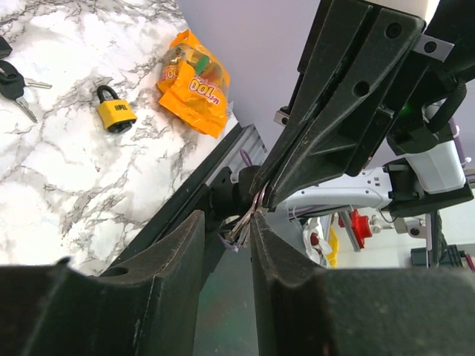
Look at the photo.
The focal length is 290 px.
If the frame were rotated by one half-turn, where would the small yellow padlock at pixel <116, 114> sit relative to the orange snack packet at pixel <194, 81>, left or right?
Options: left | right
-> right
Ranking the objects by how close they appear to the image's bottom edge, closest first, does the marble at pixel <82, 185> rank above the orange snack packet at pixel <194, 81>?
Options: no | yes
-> yes
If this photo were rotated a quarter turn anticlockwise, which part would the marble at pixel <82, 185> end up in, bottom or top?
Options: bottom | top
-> bottom
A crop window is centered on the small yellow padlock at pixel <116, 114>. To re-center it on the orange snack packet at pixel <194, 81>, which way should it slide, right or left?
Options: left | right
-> right
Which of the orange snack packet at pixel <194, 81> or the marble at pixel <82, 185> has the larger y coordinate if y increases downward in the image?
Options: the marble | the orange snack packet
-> the marble
